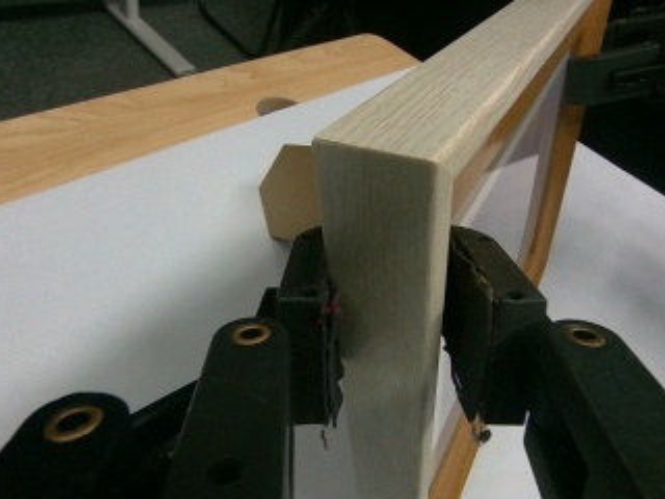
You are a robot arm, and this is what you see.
Need depth of the tan back stand at <287, 194> from the camera. Answer in a sentence.
=> In this image, the depth of the tan back stand at <287, 194> is roughly 26.9 cm.
For this image, determine the depth of the spot at pixel <582, 48>. Answer in a sentence.
=> The distance from the camera to the spot at pixel <582, 48> comes out to 22.6 cm.
checking depth order, the spot at pixel <616, 418> or the spot at pixel <250, 28> nearer the camera? Answer in a sentence.
=> Of the spot at pixel <250, 28> and the spot at pixel <616, 418>, the one nearer the lens is the spot at pixel <616, 418>.
What is the distance between the camera and the spot at pixel <248, 136>? Answer in a sentence.
=> The distance from the camera to the spot at pixel <248, 136> is 36.4 cm.
quick check: the spot at pixel <158, 38> or the spot at pixel <383, 252> closer to cam? Answer in a sentence.
=> Comparing how far the spot at pixel <158, 38> and the spot at pixel <383, 252> are from the camera, the nearer is the spot at pixel <383, 252>.
Estimate the camera's range to the spot at pixel <327, 260>. Answer in a sentence.
=> The camera sees the spot at pixel <327, 260> at a depth of 9.0 cm.
How far off is the spot at pixel <158, 38> from the tan back stand at <287, 194>? Answer in a sentence.
=> The segment joining the tan back stand at <287, 194> and the spot at pixel <158, 38> has a length of 153.5 cm.
I'd like to know the distance between the spot at pixel <582, 48> and the spot at pixel <327, 260>. Answer in a sentence.
=> The vector from the spot at pixel <582, 48> to the spot at pixel <327, 260> has a length of 21.6 cm.
